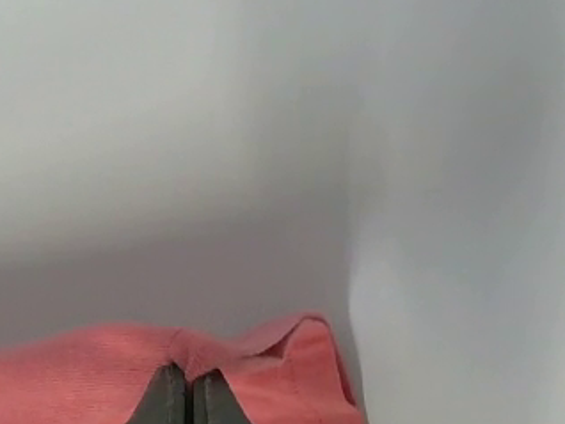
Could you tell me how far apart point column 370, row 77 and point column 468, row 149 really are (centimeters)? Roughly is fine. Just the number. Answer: 4
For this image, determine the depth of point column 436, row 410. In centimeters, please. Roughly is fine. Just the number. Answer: 25
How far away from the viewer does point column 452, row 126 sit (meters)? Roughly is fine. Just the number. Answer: 0.25
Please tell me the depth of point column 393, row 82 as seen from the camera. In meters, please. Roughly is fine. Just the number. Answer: 0.25
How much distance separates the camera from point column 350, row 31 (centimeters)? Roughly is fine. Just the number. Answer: 26
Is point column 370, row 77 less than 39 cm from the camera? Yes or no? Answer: yes
